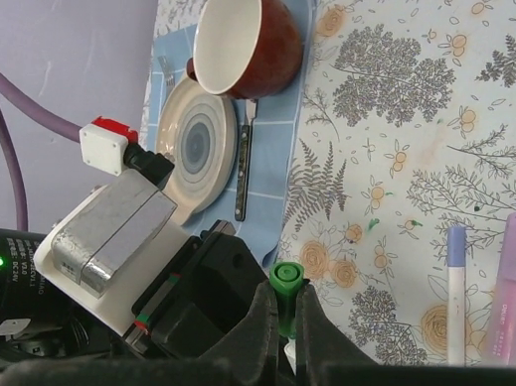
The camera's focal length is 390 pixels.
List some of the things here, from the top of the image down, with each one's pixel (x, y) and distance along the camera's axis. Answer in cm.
- brown mug: [244, 49]; 41.9 cm
- fork: [167, 70]; 60.6 cm
- blue placemat: [275, 123]; 43.9 cm
- plate: [197, 130]; 53.5 cm
- white marker: [456, 235]; 28.9 cm

